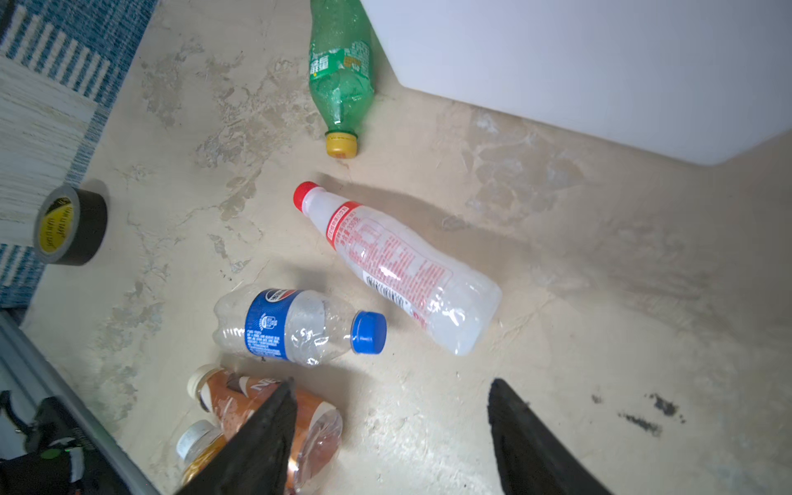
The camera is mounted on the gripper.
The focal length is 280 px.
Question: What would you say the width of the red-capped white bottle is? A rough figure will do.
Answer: Approx. 5 centimetres.

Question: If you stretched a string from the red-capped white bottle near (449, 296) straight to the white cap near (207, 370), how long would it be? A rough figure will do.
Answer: Approx. 25 centimetres.

